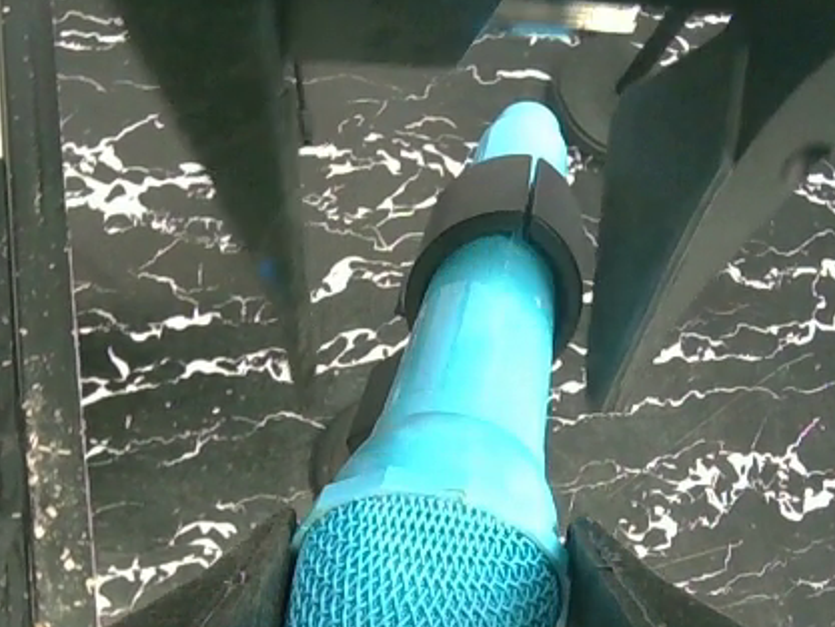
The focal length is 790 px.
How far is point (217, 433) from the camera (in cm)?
50.7
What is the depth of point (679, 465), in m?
0.59
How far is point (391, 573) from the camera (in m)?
0.12
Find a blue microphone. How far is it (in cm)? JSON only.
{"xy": [429, 575], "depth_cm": 11.6}
